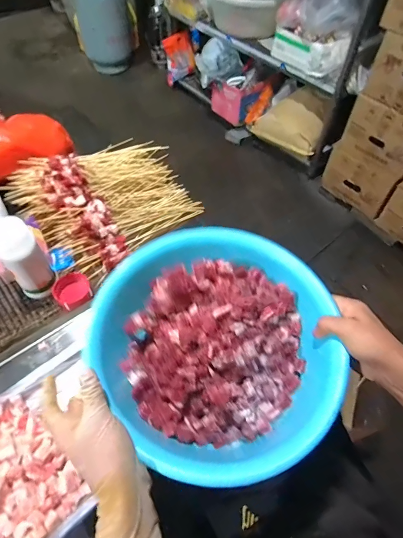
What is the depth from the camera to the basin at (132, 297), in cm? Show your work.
Edge pixels: (82, 357), (350, 357)
True size parallel to the image plane ≈ 34.0 cm
Size in pixels = 350 - 82 = 268 px
Focal length ≈ 340 px
Depth = focal length * true size / size in pixels = 340 * 34.0 / 268 = 43.1 cm
